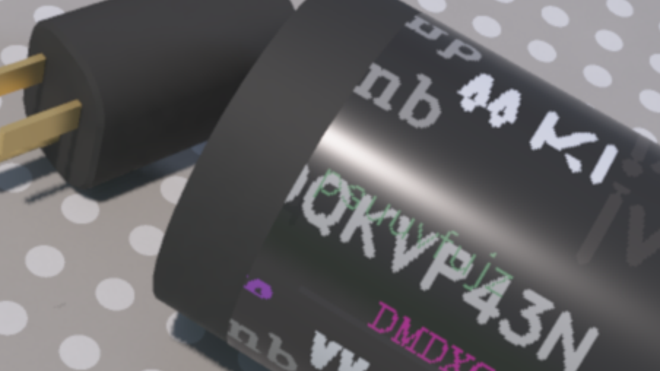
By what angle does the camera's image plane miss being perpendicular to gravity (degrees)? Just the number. 43
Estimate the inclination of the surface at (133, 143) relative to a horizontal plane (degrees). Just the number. 90
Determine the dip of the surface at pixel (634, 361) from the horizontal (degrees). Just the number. 44
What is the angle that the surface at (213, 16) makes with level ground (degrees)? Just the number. 8
